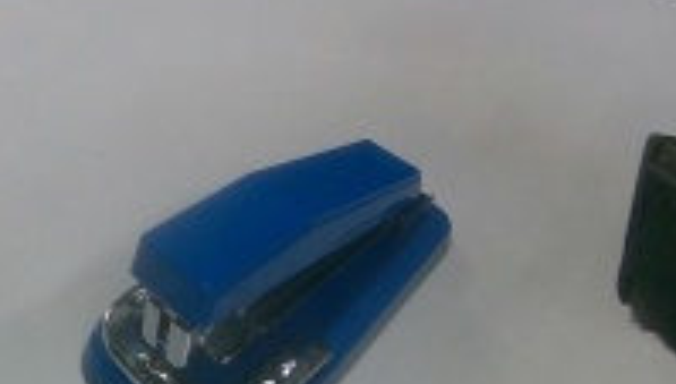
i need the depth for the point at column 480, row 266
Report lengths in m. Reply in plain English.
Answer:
The range from the camera to the point at column 480, row 266 is 0.277 m.
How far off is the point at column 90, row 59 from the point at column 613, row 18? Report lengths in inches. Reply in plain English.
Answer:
As the crow flies, the point at column 613, row 18 to the point at column 90, row 59 is 12.3 in.
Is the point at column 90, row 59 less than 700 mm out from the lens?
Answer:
Yes.
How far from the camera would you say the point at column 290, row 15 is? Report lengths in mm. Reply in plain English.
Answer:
The point at column 290, row 15 appears at a camera distance of 385 mm.
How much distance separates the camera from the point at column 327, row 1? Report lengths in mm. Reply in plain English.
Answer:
From the viewpoint of this photo, the point at column 327, row 1 is 405 mm away.
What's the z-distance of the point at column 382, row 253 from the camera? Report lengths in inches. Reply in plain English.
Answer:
The camera is separated from the point at column 382, row 253 by 9.9 in.
